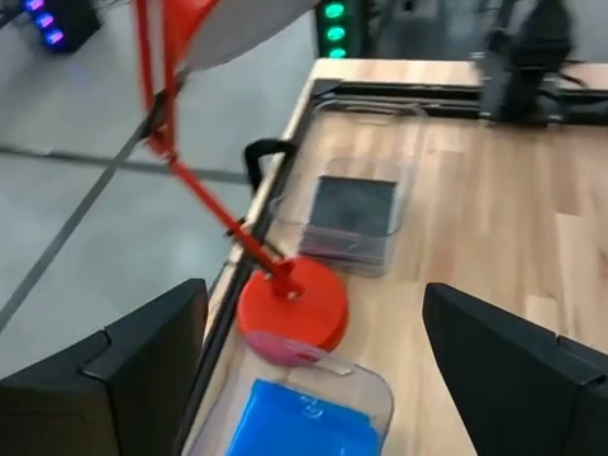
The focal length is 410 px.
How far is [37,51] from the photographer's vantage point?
3219mm

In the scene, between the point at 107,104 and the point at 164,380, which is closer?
the point at 164,380

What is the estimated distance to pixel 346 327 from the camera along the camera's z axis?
1.725 ft

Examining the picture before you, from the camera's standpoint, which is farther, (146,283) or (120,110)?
(120,110)

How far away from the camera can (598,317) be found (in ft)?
1.64

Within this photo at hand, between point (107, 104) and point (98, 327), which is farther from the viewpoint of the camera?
point (107, 104)

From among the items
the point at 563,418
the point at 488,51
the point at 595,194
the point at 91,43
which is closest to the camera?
the point at 563,418

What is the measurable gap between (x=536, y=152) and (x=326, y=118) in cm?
36.9

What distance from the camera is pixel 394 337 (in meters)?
0.52

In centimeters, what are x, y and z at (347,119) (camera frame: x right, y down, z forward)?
(8.3, -20.8, 79.4)

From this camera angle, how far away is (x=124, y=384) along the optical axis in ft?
0.20

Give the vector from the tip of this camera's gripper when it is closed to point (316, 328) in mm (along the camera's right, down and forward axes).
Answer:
(9, 103, 394)

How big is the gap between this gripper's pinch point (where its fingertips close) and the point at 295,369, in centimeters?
41.7

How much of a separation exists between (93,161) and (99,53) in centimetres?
132.3

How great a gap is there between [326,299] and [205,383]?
0.592 ft

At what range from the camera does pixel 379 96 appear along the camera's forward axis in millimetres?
815

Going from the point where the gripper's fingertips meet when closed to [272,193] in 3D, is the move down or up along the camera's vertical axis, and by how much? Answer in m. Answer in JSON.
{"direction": "up", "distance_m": 0.078}

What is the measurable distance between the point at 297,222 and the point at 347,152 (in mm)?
181

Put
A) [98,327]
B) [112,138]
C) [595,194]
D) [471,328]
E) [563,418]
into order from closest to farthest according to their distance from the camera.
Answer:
[563,418] → [471,328] → [595,194] → [98,327] → [112,138]

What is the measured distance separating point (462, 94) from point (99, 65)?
9.674ft

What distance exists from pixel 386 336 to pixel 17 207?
2227 millimetres

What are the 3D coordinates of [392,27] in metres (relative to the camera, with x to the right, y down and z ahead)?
(0.476, -1.092, 2.251)

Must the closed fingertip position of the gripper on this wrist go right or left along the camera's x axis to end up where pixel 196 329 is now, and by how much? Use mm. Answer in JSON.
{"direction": "left", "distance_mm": 30}

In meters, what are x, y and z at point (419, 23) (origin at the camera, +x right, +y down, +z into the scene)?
(0.620, -1.099, 2.227)

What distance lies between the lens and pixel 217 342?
0.52 meters

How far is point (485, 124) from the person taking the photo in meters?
0.74

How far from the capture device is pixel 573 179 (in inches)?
25.13
